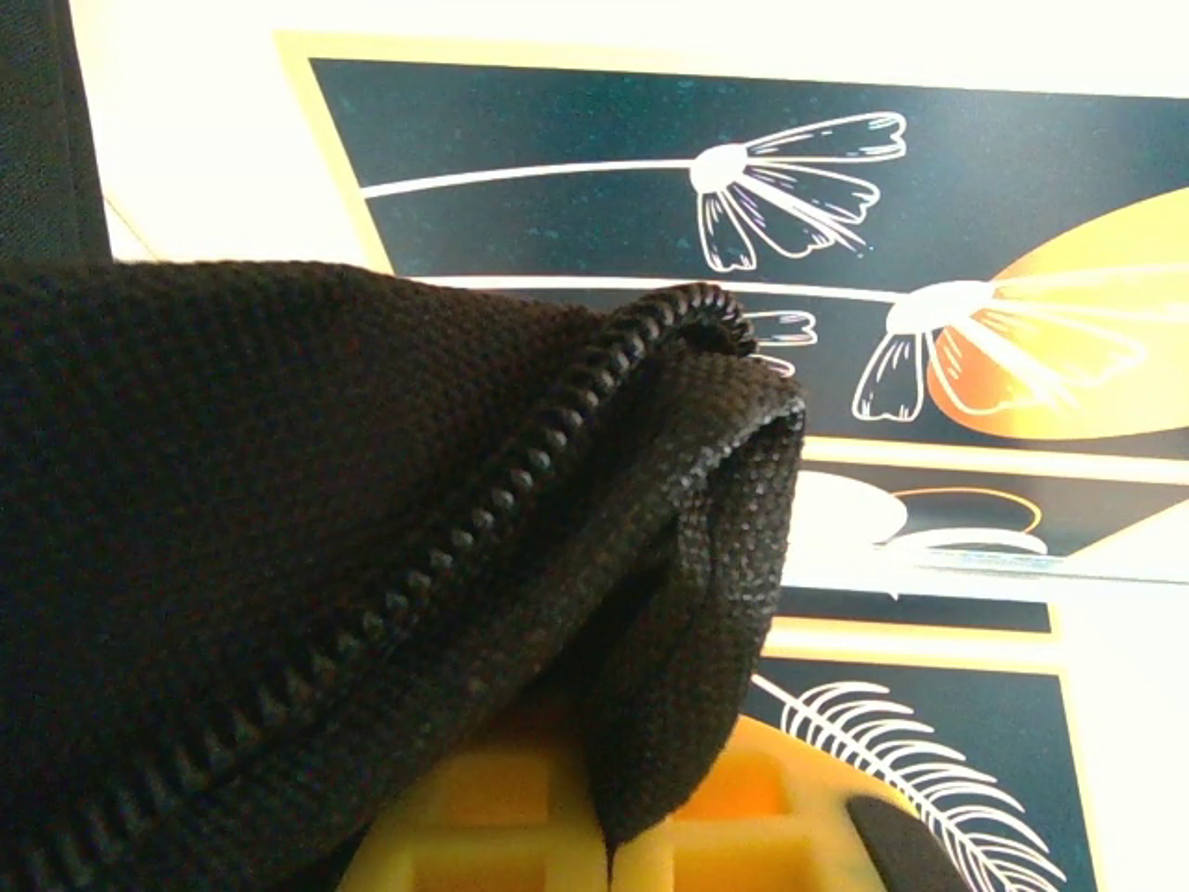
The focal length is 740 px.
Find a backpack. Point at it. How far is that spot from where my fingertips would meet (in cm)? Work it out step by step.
Where the fingertips would meet: at (602, 718), depth ≈ 9.4 cm
Backpack: at (279, 521), depth ≈ 5.8 cm
Forward = object depth − fingertip depth = 5.8 − 9.4 = -3.6 cm
Right of the fingertips ≈ -2.6 cm
Down from the fingertips ≈ -2.9 cm
Distance = √(forward² + right² + down²) = √((-3.6)² + (-2.6)² + (-2.9)²) = 5.3 cm
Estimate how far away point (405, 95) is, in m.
0.296
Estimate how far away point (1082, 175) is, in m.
0.306
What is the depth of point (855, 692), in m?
0.761
